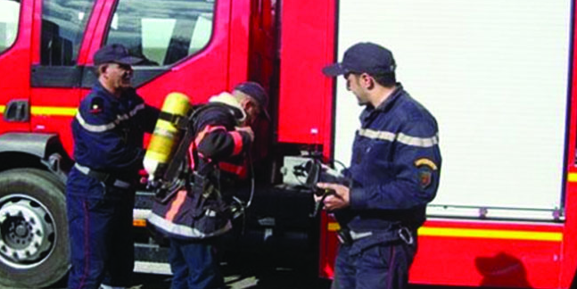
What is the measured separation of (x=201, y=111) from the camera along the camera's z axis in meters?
4.04

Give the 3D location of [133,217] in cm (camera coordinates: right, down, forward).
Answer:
(-106, 49, 512)

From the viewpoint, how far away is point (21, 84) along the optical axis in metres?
5.35

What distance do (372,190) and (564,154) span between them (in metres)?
2.10

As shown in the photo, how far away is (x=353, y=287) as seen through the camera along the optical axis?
3479mm

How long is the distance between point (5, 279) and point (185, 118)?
2.25 m

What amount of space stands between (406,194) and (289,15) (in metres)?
2.17

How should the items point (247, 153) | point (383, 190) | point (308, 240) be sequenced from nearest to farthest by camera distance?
1. point (383, 190)
2. point (247, 153)
3. point (308, 240)

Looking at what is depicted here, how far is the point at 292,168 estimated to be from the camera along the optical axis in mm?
5039

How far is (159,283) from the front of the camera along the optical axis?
5790 millimetres

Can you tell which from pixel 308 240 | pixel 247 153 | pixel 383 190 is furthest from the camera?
pixel 308 240

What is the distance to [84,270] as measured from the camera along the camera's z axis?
14.2 ft

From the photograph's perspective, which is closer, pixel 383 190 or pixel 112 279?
pixel 383 190

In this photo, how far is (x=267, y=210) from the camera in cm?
513

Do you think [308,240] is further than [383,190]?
Yes

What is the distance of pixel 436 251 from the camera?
15.8ft

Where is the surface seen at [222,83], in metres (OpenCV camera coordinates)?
(-0.45, -0.41, 5.11)

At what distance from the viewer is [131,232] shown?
4.65m

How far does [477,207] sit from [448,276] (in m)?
0.48

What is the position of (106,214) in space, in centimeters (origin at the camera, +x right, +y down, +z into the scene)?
(-105, 40, 434)

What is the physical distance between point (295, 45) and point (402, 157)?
198cm

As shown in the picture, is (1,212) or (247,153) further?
(1,212)

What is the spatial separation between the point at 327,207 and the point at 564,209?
7.01 feet
